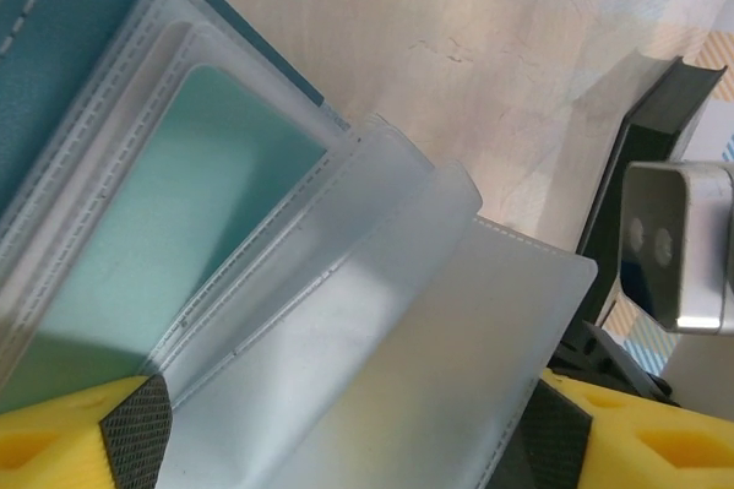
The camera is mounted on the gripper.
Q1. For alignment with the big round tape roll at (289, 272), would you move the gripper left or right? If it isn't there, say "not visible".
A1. not visible

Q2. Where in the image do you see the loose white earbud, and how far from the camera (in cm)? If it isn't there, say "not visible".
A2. not visible

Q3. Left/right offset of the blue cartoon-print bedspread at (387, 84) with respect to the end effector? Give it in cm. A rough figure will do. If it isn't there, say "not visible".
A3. not visible

